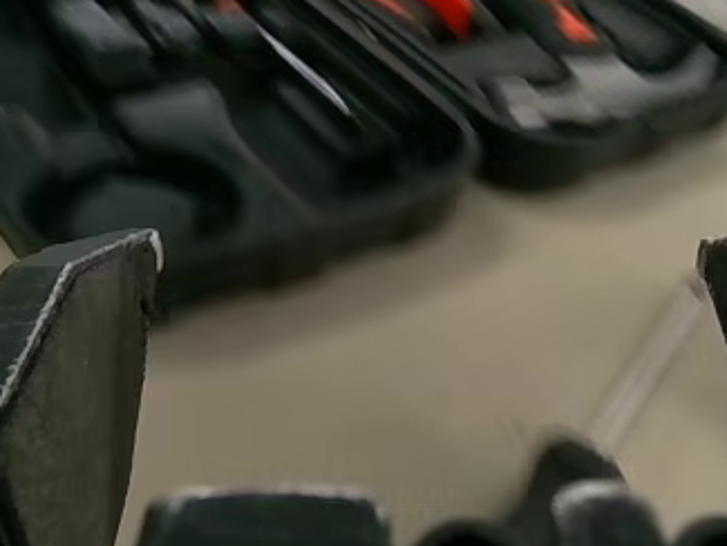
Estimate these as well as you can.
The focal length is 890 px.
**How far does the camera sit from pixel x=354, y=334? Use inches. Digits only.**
9.3

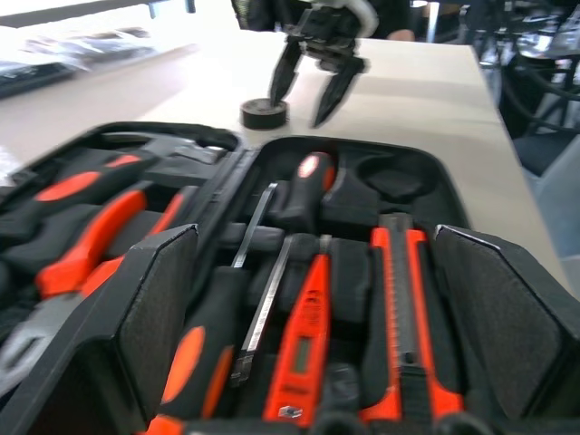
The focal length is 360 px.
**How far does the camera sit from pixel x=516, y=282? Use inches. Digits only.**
2.7

